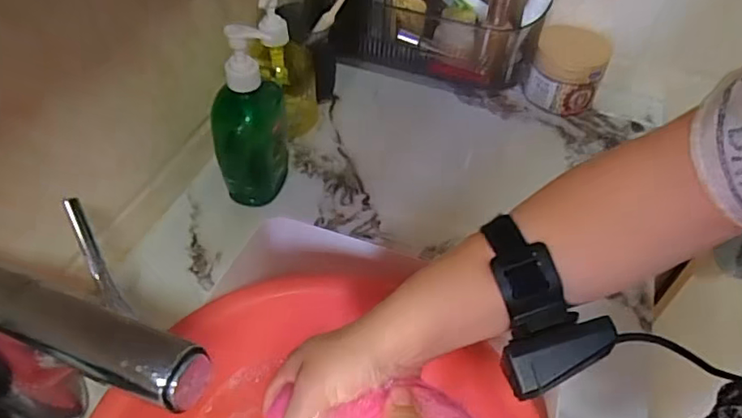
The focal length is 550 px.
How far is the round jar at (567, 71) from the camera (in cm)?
73.5
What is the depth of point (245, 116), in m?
0.52
